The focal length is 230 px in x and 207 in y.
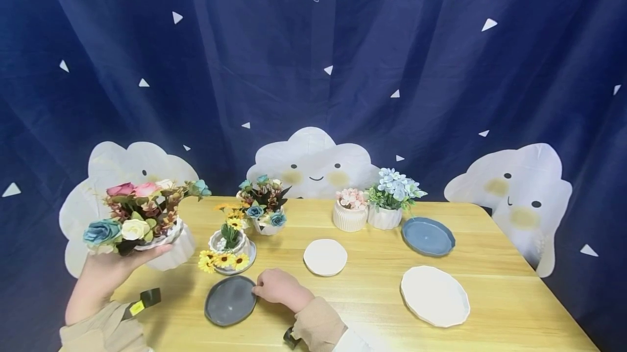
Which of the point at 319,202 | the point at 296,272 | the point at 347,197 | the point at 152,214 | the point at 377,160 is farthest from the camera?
the point at 319,202

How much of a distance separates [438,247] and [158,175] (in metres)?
0.83

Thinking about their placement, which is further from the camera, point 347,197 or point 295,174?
point 295,174

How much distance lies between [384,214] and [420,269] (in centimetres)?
16.7

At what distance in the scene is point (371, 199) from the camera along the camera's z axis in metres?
0.61

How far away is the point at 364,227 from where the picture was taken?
0.67 metres

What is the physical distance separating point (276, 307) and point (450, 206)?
1.996 ft

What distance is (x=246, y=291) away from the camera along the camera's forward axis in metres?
0.51

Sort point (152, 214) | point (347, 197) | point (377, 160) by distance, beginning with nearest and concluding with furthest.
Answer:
point (152, 214) → point (347, 197) → point (377, 160)

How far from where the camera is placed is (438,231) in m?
0.65

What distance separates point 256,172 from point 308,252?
31.9 centimetres

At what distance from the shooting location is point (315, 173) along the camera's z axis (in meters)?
0.72

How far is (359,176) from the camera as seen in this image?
72.3 centimetres

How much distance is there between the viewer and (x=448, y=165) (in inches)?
26.50

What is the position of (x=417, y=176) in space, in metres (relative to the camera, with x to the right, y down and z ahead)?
(0.307, 0.002, 0.697)

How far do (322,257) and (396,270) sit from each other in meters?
0.18

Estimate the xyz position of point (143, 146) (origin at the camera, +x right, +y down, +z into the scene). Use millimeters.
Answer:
(-471, -90, 629)

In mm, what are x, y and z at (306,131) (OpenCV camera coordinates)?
(-25, -135, 633)

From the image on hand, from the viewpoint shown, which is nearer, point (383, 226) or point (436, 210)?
point (383, 226)

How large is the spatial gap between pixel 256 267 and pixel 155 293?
0.722ft

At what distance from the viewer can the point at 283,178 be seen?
0.73 m

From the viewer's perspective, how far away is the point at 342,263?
1.849 feet

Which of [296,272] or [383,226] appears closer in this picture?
[296,272]
